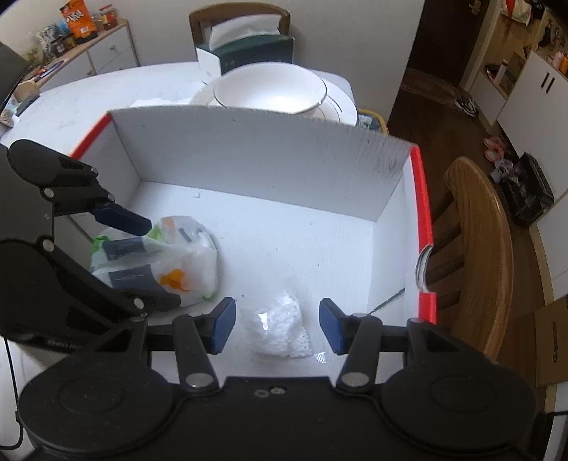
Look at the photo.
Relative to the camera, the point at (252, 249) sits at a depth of 24.2 centimetres.
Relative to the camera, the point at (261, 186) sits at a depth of 25.2 centimetres.
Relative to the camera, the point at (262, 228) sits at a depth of 25.3 centimetres.
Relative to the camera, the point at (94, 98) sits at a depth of 40.3 centimetres.
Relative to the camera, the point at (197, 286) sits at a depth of 19.8 centimetres.
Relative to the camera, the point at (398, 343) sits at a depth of 7.9 centimetres.
